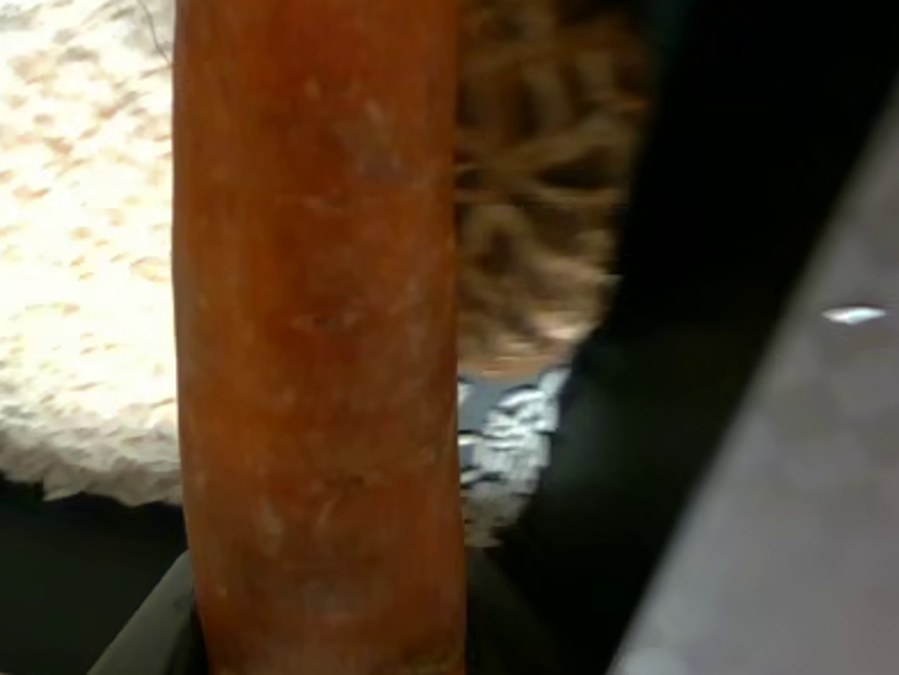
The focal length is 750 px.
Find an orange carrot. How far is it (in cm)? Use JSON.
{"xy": [319, 3], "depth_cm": 6.5}
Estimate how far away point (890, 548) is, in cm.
14.2
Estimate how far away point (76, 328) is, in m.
0.140
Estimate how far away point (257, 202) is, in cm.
6.9
